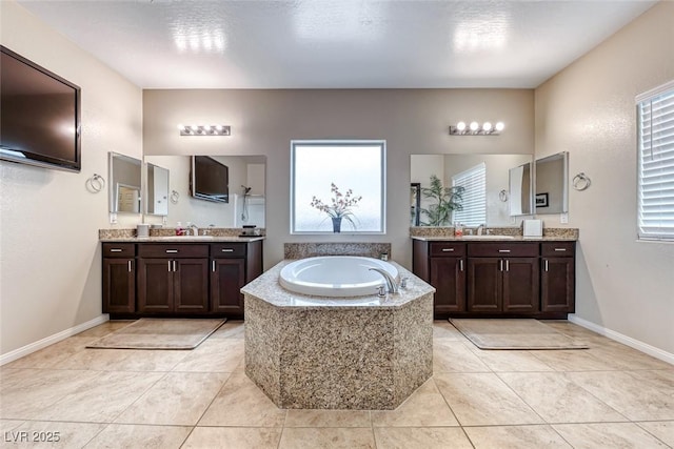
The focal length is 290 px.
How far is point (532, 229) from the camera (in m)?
3.36
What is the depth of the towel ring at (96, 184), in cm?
292.6
